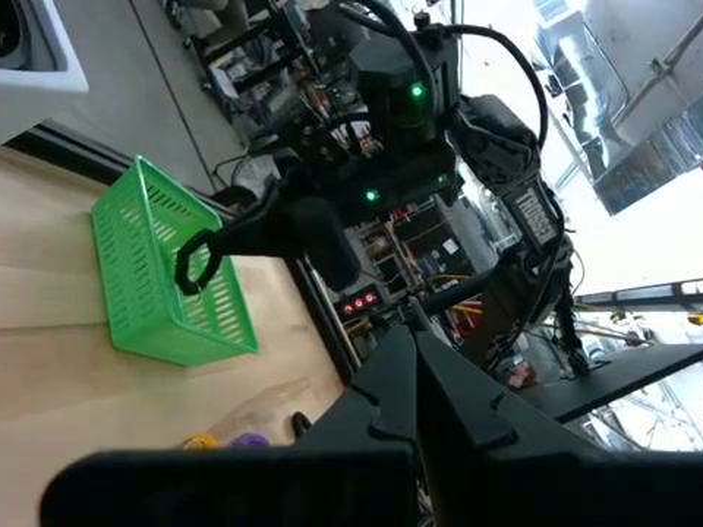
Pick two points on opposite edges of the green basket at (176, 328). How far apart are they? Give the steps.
Physical span ≈ 16.4 cm
Edge pixels: (131, 168), (192, 365)
Apparent span = √((192 − 131)² + (365 − 168)²) = 206 px
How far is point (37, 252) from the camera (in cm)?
26.7
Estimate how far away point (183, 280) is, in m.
0.366
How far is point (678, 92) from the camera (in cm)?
254.2
